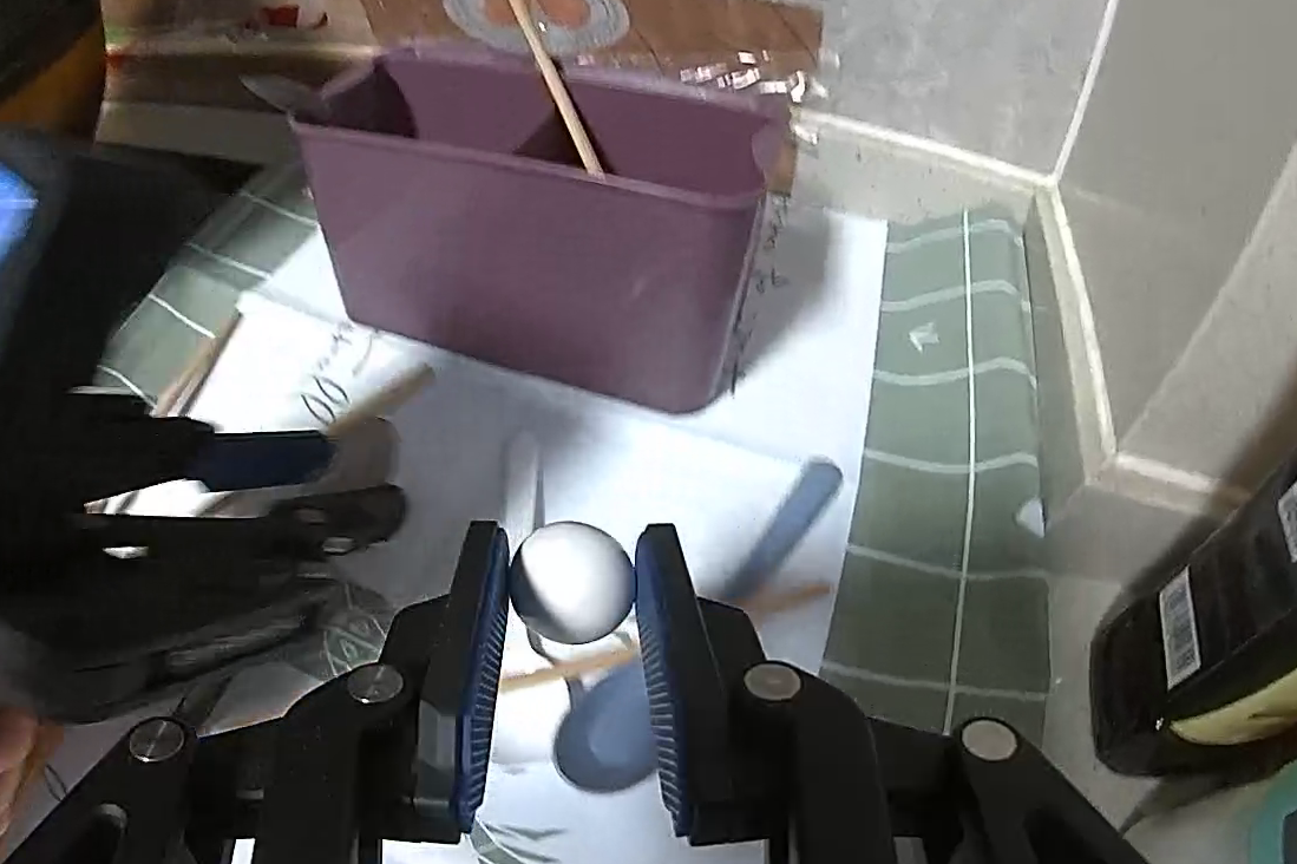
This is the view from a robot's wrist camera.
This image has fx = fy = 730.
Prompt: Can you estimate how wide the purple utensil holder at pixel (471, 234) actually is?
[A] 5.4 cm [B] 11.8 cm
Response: [B]

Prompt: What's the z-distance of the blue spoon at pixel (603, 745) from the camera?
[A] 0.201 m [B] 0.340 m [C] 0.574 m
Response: [A]

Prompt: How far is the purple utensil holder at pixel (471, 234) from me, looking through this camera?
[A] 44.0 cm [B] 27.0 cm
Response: [B]

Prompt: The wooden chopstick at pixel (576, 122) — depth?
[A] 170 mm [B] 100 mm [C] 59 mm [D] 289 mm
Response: [D]

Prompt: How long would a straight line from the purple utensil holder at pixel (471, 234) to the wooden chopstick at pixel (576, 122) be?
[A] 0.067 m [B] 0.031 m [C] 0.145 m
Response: [A]

